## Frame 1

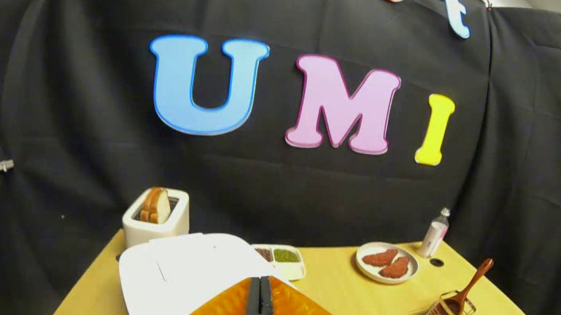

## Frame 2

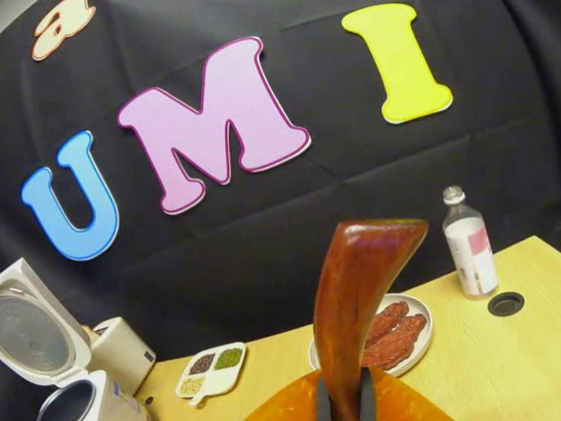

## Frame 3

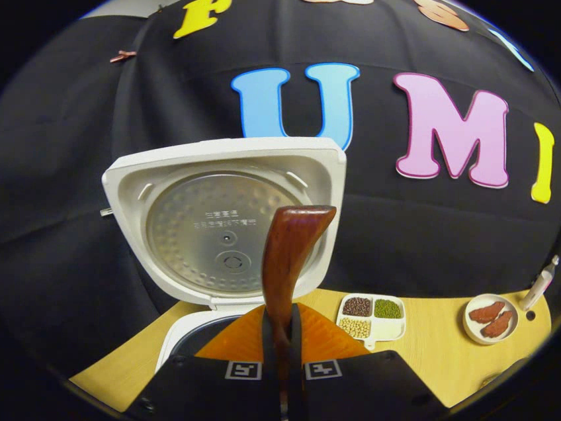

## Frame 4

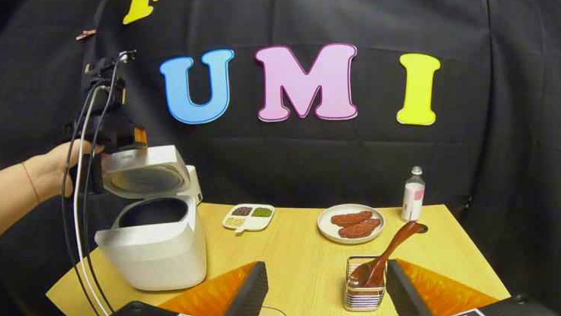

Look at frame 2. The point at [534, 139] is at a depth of 52.9 cm.
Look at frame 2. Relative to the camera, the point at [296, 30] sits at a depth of 55.7 cm.
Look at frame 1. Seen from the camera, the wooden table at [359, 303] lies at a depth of 47.5 cm.
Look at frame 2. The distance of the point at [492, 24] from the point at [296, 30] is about 44.5 cm.
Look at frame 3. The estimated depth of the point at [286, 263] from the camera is 9.5 cm.
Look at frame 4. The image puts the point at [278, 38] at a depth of 77.9 cm.
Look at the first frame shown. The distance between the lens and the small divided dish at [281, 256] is 65.6 cm.
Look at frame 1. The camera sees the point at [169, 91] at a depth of 60.3 cm.
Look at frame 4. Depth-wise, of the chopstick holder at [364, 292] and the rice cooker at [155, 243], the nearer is the chopstick holder.
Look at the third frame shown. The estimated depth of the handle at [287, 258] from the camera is 9.4 cm.
